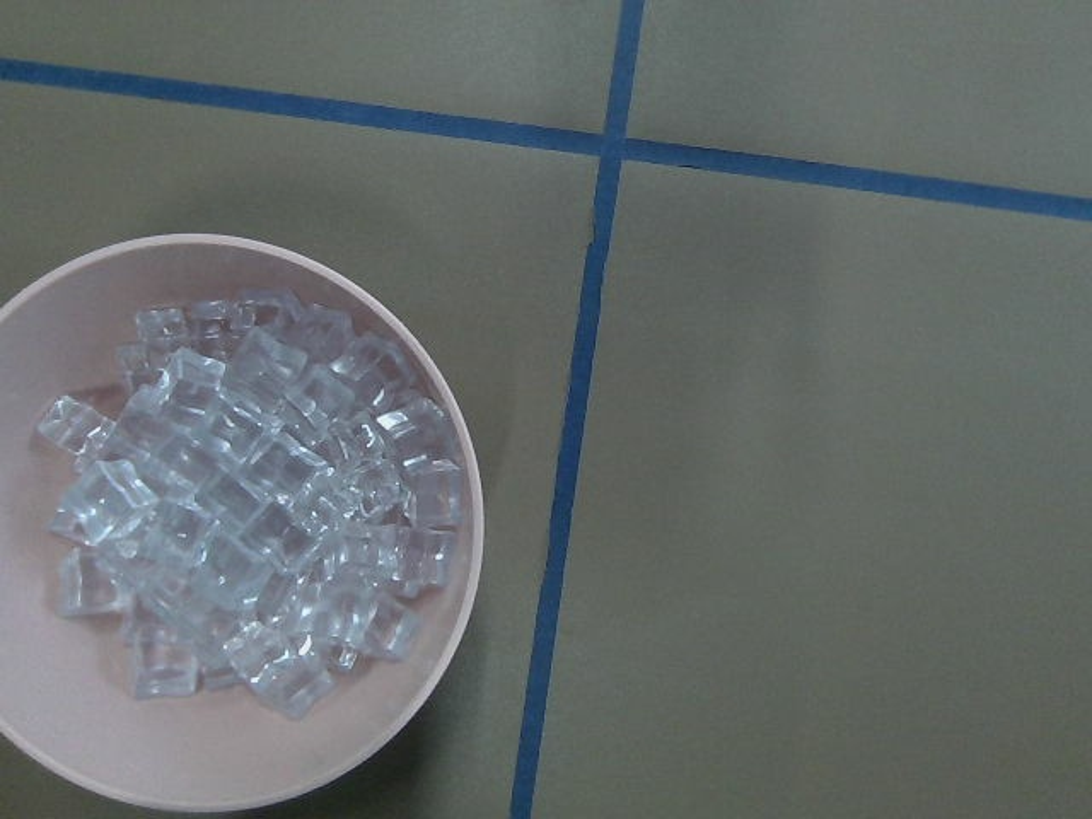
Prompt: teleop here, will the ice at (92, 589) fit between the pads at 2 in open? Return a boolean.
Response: true

